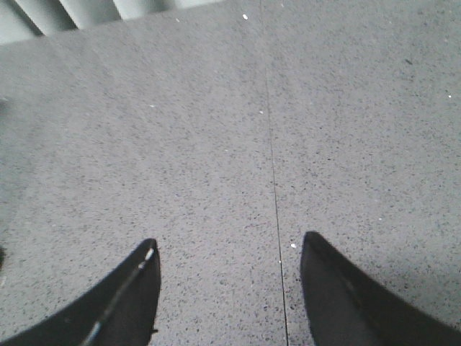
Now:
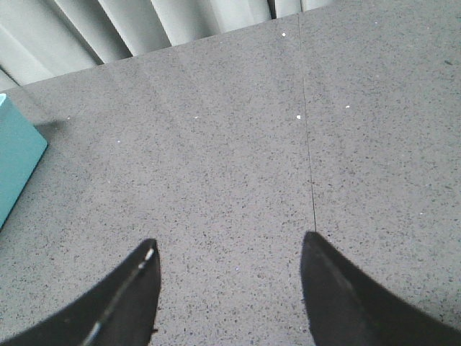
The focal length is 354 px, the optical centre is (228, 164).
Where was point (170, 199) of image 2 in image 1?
[126, 198]
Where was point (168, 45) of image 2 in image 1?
[118, 18]
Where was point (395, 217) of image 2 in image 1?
[356, 222]
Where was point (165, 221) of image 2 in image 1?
[120, 223]
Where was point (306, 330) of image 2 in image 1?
[269, 339]
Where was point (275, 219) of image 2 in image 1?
[238, 222]
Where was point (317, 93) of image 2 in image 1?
[280, 86]
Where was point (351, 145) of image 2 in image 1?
[313, 145]
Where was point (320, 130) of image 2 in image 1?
[283, 128]
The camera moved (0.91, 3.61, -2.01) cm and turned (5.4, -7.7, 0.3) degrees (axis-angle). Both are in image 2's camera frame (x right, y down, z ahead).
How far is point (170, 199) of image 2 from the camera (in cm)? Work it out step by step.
In image 1: (126, 198)
Lens distortion: small
Corrected for the turn = (126, 198) rotated by (-5.4, 7.7, -0.3) degrees = (175, 231)
Shift in y = 231 - 199 = 32 px
Pixels from centre = 231 - 164 = 67 px
Depth = (focal length * move down - pixels from centre * move ahead) / shift = (354 * 3.61 - 67 * (-2.01)) / 32 = (1277.94 - (-134.67)) / 32 = 1412.61 / 32 = 44.1 cm
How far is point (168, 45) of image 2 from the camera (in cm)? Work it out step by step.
In image 1: (118, 18)
Lens distortion: small
Corrected for the turn = (118, 18) rotated by (-5.4, 7.7, -0.3) degrees = (170, 60)
Shift in y = 60 - 45 = 15 px
Pixels from centre = 60 - 164 = -104 px
Depth = (focal length * move down - pixels from centre * move ahead) / shift = (354 * 3.61 - (-104) * (-2.01)) / 15 = (1277.94 - 209.04) / 15 = 1068.9 / 15 = 71.3 cm
